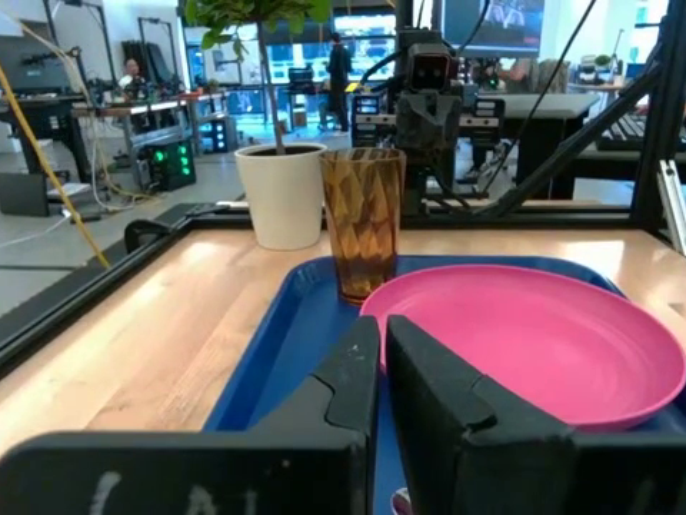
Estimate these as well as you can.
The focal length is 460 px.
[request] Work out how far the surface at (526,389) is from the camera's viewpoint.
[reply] The scene depth at the surface at (526,389) is 13.9 in.
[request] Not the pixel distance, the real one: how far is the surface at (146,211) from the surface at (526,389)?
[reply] The 3D distance between the surface at (146,211) and the surface at (526,389) comes to 171.4 in.
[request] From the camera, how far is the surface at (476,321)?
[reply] Looking through the camera, the surface at (476,321) is about 17.6 in away.
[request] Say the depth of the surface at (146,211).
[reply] The camera sees the surface at (146,211) at a depth of 166.0 in.
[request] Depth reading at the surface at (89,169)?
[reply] The camera sees the surface at (89,169) at a depth of 184.1 in.
